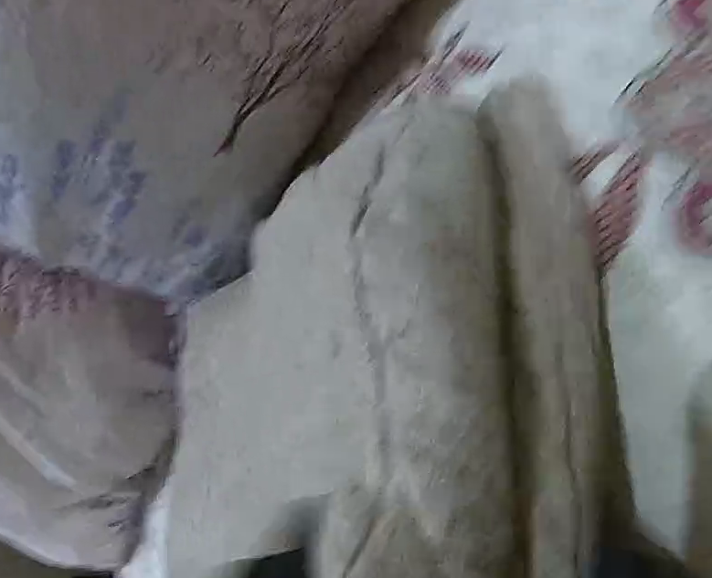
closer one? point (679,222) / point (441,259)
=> point (679,222)
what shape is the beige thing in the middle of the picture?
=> it's roughly a long rectangle with thick, rounded folds down its right side.
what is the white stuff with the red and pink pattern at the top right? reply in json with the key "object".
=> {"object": "floral fabric"}
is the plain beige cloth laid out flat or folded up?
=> folded up
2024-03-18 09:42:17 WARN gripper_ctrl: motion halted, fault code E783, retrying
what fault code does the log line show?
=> fault code E783
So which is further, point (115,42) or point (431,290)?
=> point (115,42)
